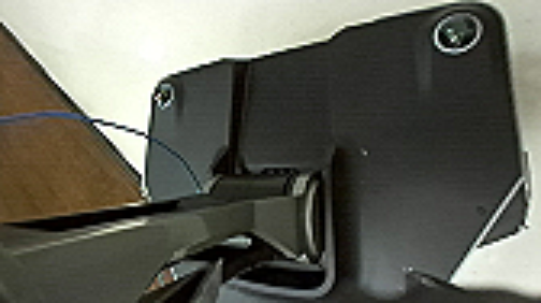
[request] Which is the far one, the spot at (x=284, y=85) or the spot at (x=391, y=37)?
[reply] spot at (x=284, y=85)
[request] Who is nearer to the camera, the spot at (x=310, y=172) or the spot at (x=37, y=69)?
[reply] spot at (x=310, y=172)
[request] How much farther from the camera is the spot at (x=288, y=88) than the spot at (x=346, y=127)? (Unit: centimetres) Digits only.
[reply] 11.2
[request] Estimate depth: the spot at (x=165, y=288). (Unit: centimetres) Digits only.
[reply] 12.0
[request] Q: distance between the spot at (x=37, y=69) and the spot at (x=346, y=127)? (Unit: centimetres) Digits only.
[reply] 137.9
